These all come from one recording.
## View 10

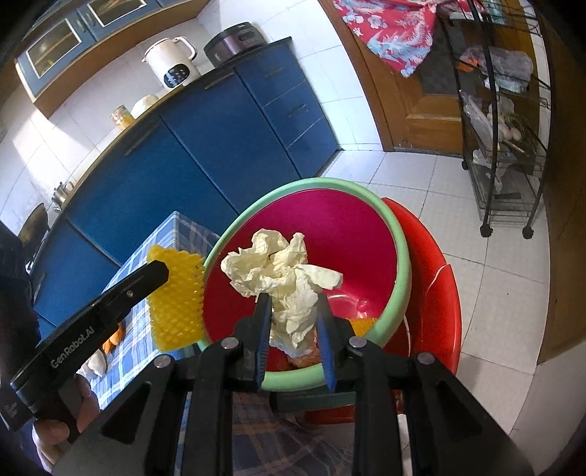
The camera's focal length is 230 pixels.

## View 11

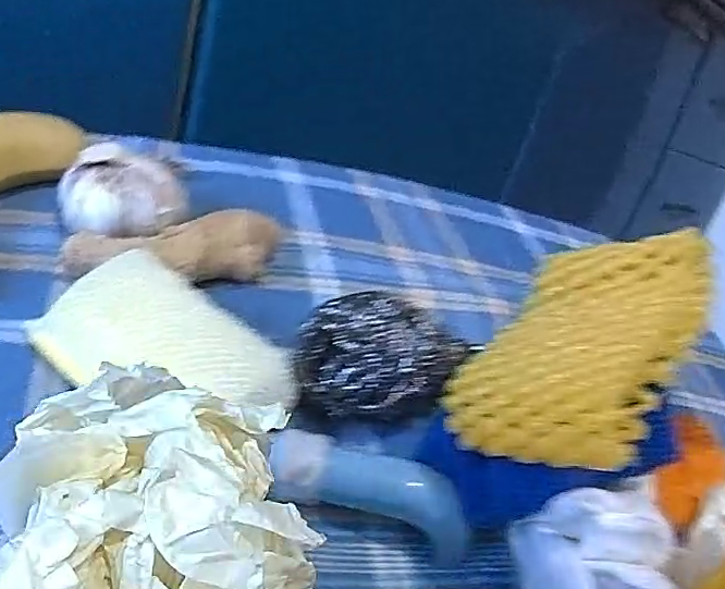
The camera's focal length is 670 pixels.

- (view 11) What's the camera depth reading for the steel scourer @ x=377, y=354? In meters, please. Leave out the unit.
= 0.210
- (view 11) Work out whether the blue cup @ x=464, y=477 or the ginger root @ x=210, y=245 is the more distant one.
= ginger root
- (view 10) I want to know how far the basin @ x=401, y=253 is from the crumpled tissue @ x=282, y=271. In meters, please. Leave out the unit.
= 0.116
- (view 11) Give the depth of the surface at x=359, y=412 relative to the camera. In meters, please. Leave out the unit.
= 0.214
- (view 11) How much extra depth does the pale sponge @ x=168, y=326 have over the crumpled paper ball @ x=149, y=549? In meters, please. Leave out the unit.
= 0.116
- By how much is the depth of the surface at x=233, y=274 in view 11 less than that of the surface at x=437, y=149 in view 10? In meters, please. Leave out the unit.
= 0.619
